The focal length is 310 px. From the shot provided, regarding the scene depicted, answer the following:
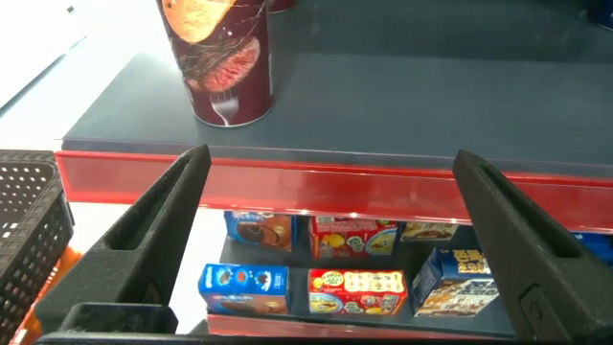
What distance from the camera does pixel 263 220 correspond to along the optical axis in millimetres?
500

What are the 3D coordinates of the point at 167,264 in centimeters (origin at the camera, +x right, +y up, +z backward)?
(-4.0, -2.5, -8.9)

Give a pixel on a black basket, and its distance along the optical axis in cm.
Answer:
[28,230], 23.2 cm

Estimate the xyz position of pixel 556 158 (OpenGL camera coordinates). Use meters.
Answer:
(0.168, 0.012, -0.207)

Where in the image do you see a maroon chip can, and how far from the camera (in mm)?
(220, 57), 187 mm

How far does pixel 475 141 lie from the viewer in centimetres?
21.6

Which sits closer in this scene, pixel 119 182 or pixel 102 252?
pixel 102 252

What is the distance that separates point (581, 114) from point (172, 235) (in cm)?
29.7

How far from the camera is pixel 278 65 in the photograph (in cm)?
27.6

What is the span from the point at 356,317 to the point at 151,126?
14.98 inches

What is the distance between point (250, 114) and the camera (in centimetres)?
22.0

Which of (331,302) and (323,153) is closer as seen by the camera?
(323,153)

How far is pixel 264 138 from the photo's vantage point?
0.215 meters

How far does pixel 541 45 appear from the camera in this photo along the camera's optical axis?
1.001 feet

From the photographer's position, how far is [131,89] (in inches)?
9.95

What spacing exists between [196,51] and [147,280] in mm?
148

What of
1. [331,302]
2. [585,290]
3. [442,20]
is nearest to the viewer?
[585,290]

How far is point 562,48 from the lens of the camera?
302 mm

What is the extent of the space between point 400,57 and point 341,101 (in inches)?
3.58
